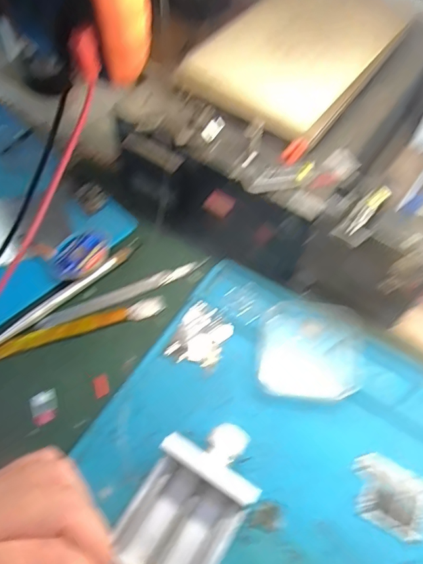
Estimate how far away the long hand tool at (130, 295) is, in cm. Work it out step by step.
Opposite edges: (34, 328), (205, 262)
True size across the line of sight ≈ 13.8 cm
Apparent size = √((205 - 34)² + (328 - 262)²) = 183 px
Focal length ≈ 450 px
Distance from the camera = focal length · true size / apparent size = 450 · 13.8 / 183 = 33.9 cm
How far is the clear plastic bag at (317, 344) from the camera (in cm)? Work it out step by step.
Opposite edges: (257, 350), (363, 350)
True size across the line of sight ≈ 7.4 cm
Apparent size = 363 - 257 = 106 px
Distance from the camera = focal length · true size / apparent size = 450 · 7.4 / 106 = 31.4 cm
